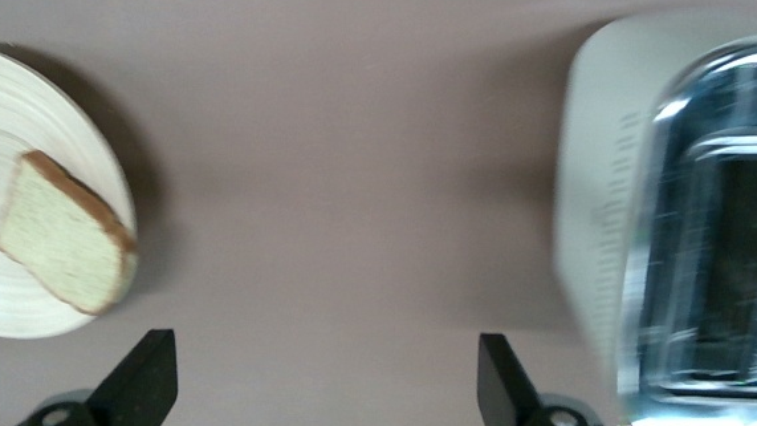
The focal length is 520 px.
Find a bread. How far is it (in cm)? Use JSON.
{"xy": [60, 231], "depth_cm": 47.3}
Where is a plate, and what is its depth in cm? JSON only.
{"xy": [0, 109], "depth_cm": 46.6}
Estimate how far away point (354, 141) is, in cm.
45.7
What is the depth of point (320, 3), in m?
0.421
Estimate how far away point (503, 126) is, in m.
0.440
